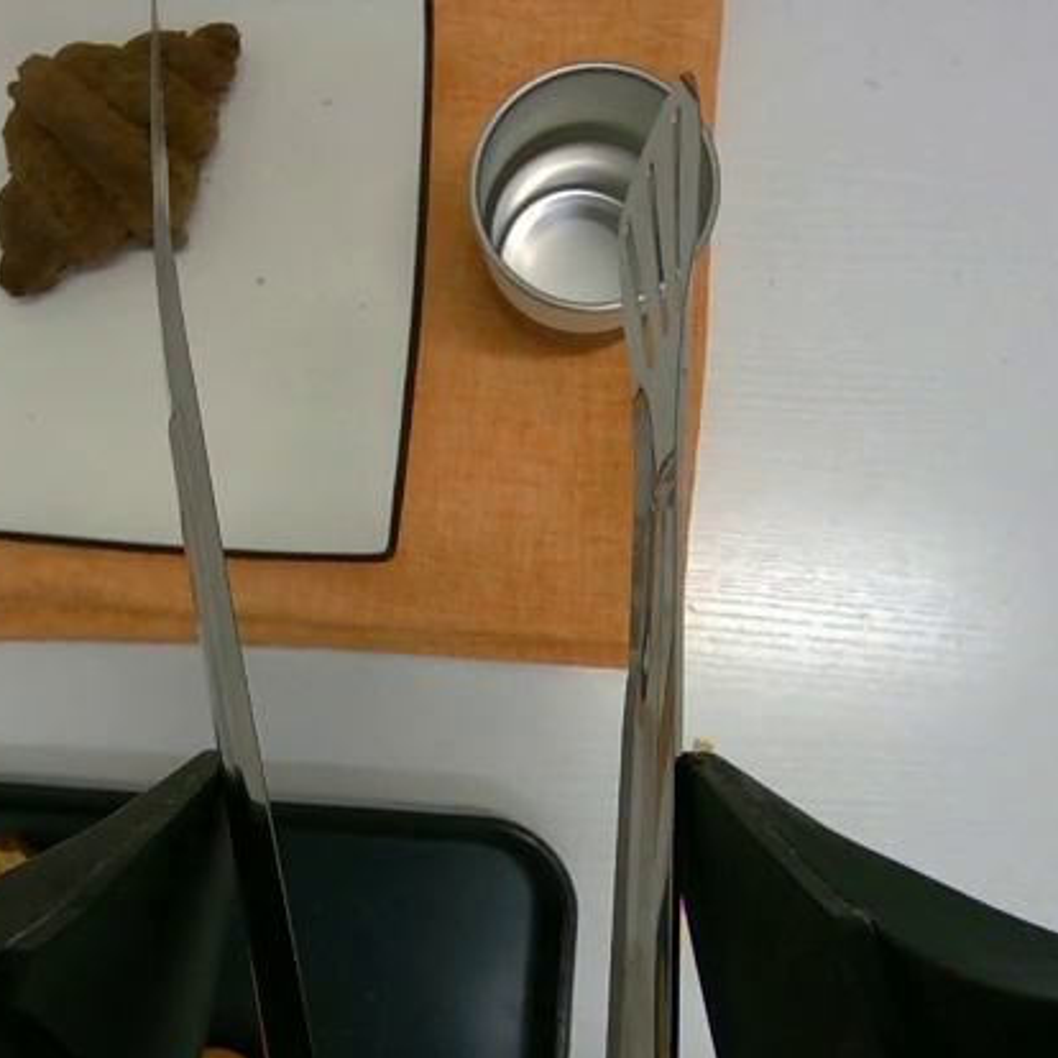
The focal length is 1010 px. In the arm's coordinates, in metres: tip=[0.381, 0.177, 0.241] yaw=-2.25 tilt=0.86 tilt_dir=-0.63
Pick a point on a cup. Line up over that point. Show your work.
Cup: pixel (589, 190)
Spot straight below the gripper: (497, 682)
Offset right in the image ≈ 0.036 m
Offset up in the image ≈ 0.186 m
Image right, in the arm's axes = (cos(yaw), sin(yaw)) = (cos(-2.25), sin(-2.25)) = (-0.628, -0.778)
Image up, in the arm's axes = (-sin(yaw), cos(yaw)) = (0.778, -0.628)
Move = offset right × image right + offset up × image up = 0.036 × (-0.628, -0.778) + 0.186 × (0.778, -0.628) = (0.122, -0.145) m
New position = tip + move = (0.381, 0.177) + (0.122, -0.145) = (0.503, 0.032) m
Length of the move = √(0.122² + (-0.145)²) = 0.189 m
Lined up to begin with (within 0.02 m)? 0.189 ≥ 0.02, so no
